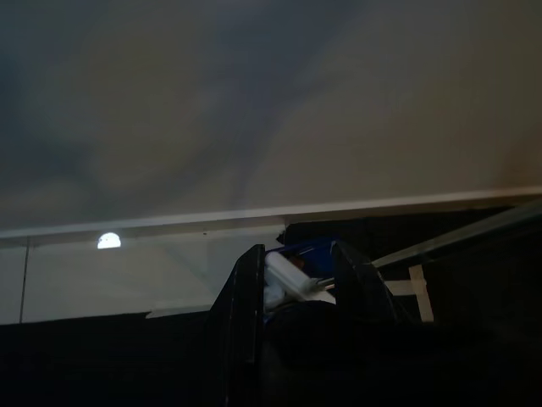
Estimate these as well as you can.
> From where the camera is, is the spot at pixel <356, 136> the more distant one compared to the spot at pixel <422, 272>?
no
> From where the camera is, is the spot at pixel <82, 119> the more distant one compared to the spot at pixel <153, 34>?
yes
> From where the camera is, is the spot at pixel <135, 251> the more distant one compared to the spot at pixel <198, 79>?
yes
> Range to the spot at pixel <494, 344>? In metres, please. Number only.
0.066
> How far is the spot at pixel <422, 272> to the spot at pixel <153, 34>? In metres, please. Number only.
0.671
